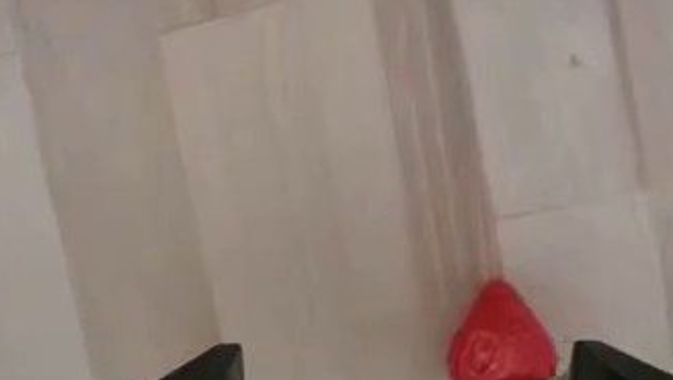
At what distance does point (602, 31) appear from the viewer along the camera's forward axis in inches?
7.94

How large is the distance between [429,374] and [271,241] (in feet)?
0.218

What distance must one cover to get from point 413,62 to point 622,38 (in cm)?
6.2

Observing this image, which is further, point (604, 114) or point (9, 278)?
point (9, 278)

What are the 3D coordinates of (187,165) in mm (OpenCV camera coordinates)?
(-48, -8, 216)

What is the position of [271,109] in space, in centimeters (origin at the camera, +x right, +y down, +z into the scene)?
(-2.0, -2.5, 21.3)

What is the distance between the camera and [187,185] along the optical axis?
0.216 meters

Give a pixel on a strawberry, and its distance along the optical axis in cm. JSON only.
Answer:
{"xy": [497, 339], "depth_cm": 18.1}

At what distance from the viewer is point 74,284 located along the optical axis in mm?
221

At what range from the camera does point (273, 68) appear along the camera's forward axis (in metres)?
0.213

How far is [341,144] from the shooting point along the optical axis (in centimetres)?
21.1

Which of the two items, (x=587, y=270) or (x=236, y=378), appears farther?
(x=587, y=270)

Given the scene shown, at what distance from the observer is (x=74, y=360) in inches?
8.71

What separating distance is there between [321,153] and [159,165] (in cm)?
5.3

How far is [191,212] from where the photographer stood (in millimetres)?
216

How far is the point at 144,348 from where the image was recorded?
21.8 centimetres

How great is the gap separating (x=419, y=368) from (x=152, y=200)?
0.102 meters

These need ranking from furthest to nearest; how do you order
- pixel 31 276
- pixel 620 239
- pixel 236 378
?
pixel 31 276 → pixel 620 239 → pixel 236 378
